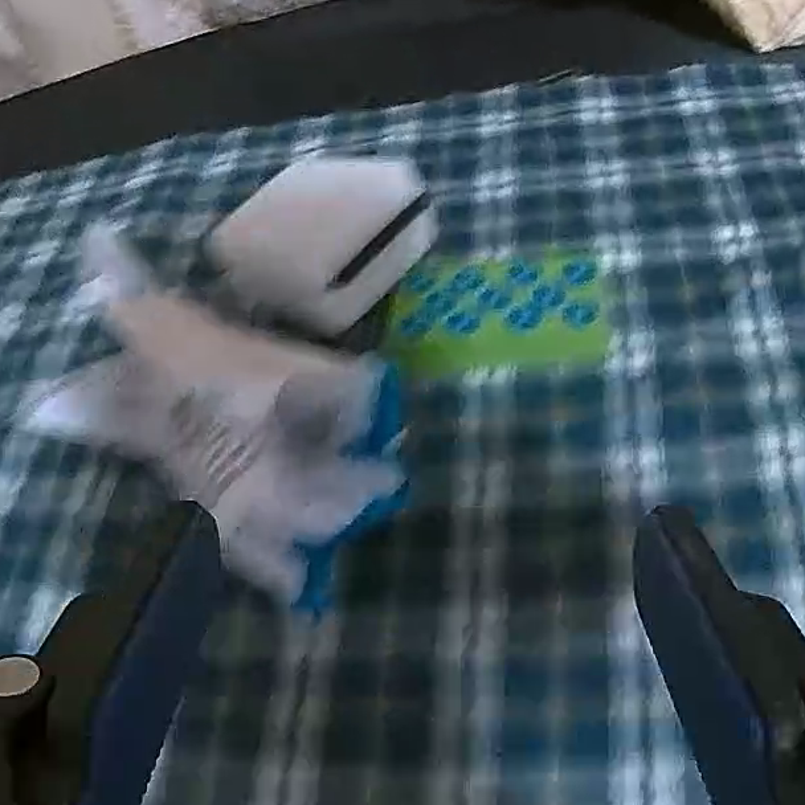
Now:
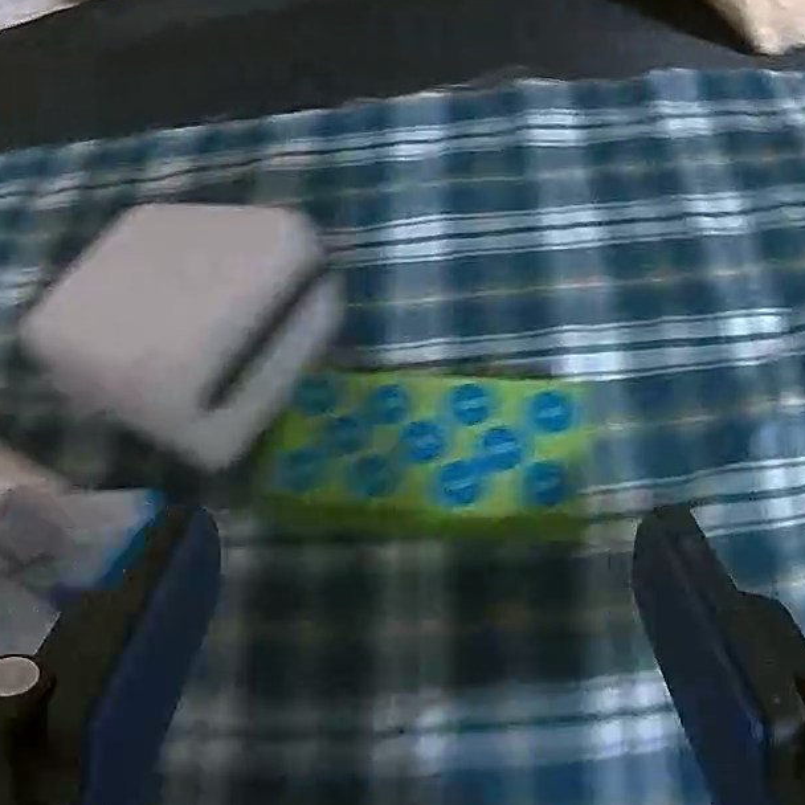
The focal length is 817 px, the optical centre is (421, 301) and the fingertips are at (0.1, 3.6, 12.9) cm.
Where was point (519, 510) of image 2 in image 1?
[561, 331]
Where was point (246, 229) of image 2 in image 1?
[368, 173]
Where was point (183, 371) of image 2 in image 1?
[320, 266]
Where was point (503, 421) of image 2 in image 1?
[547, 279]
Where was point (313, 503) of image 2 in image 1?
[415, 349]
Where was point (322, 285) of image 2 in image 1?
[422, 213]
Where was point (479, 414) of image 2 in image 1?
[531, 277]
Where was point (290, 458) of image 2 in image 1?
[401, 323]
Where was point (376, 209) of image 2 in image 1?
[464, 168]
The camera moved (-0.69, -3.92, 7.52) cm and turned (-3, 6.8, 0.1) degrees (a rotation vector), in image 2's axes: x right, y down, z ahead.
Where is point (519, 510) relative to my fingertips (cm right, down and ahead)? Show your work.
Same point in image 1: (561, 331)
Lens distortion: small
Corrected for the turn = (561, 331) rotated by (3, -6.8, -0.1) degrees = (463, 288)
Disparity in y = 288 - 510 = -222 px
Pixels from centre = 288 - 301 = -13 px
Depth = (focal length * move down - pixels from centre * move ahead) / disparity = (817 * (-3.92) - (-13) * 7.52) / (-222) = (-3202.64 - (-97.76)) / (-222) = -3104.88 / (-222) = 14.0 cm
Right of the camera = (x - centre x) * depth / focal length = (519 - 421) * 14.0 / 817 = 1.7 cm
Down from the camera = (y - centre y) * depth / focal length = (510 - 301) * 14.0 / 817 = 3.6 cm
Offset = (right, down, depth) - fingertips = (1.7, 3.6, 14.0) - (0.1, 3.6, 12.9) = (1.6, 0.0, 1.1) cm
Between the fingers? maybe
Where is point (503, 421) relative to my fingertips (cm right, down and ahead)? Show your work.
Same point in image 1: (547, 279)
Lens distortion: small
Corrected for the turn = (547, 279) rotated by (3, -6.8, -0.1) degrees = (449, 236)
Disparity in y = 236 - 421 = -185 px
Pixels from centre = 236 - 301 = -65 px
Depth = (focal length * move down - pixels from centre * move ahead) / disparity = (817 * (-3.92) - (-65) * 7.52) / (-185) = (-3202.64 - (-488.8)) / (-185) = -2713.84 / (-185) = 14.7 cm
Right of the camera = (x - centre x) * depth / focal length = (503 - 421) * 14.7 / 817 = 1.5 cm
Down from the camera = (y - centre y) * depth / focal length = (421 - 301) * 14.7 / 817 = 2.2 cm
Offset = (right, down, depth) - fingertips = (1.5, 2.2, 14.7) - (0.1, 3.6, 12.9) = (1.4, -1.4, 1.8) cm
Between the fingers? no
